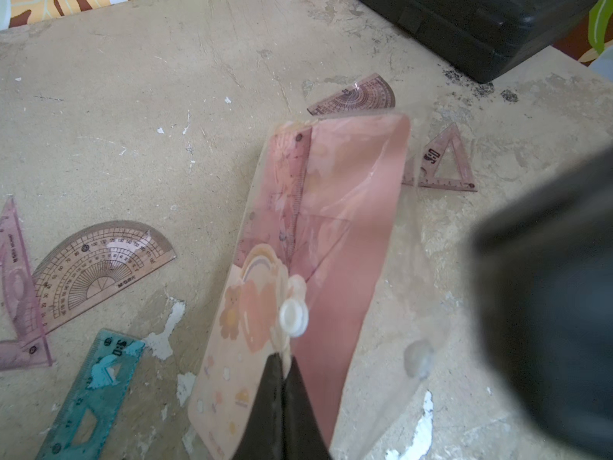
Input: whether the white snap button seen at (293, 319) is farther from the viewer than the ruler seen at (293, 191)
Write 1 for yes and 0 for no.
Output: 0
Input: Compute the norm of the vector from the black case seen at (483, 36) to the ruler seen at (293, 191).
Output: They're about 294 mm apart.
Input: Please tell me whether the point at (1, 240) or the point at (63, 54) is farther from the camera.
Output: The point at (63, 54), I'd say.
